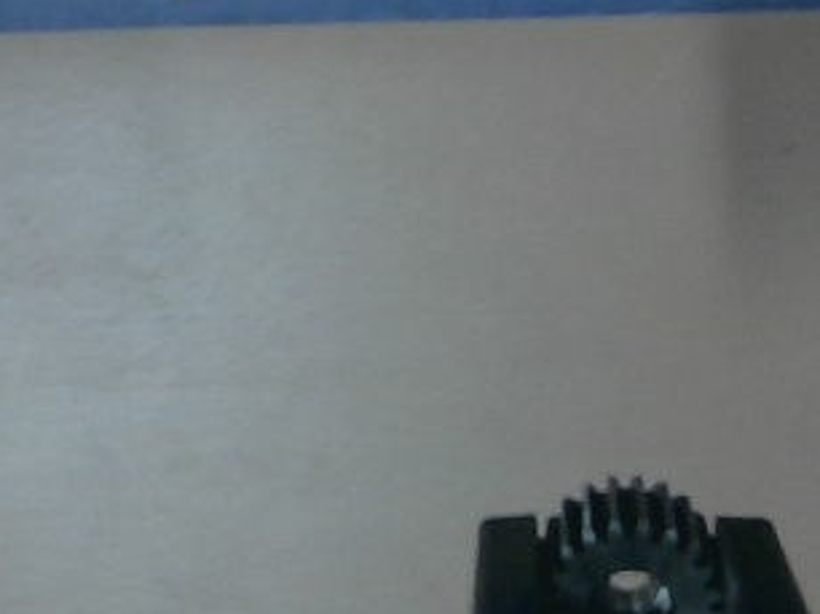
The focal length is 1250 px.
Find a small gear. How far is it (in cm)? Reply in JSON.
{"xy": [631, 561], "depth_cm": 14.2}
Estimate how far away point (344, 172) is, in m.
0.238
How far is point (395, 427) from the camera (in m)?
0.249
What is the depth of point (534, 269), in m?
0.242
